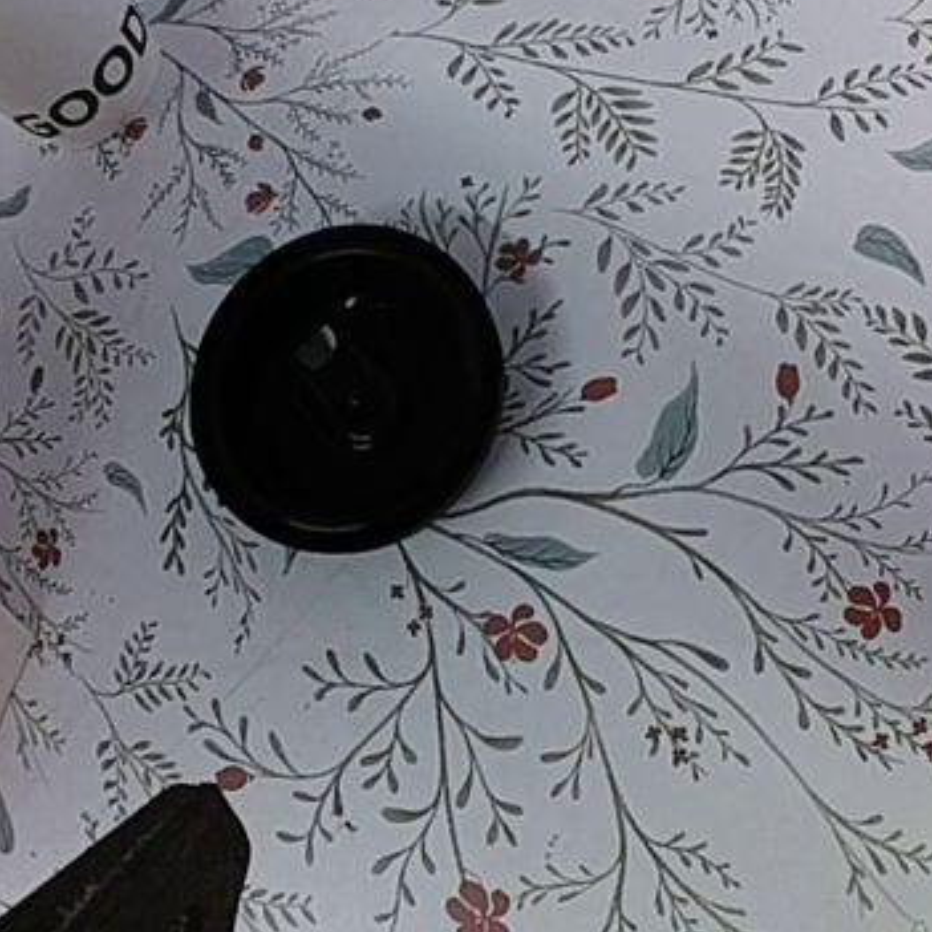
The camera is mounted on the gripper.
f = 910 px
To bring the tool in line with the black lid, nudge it left.
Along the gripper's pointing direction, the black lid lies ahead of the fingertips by 16.2 centimetres.
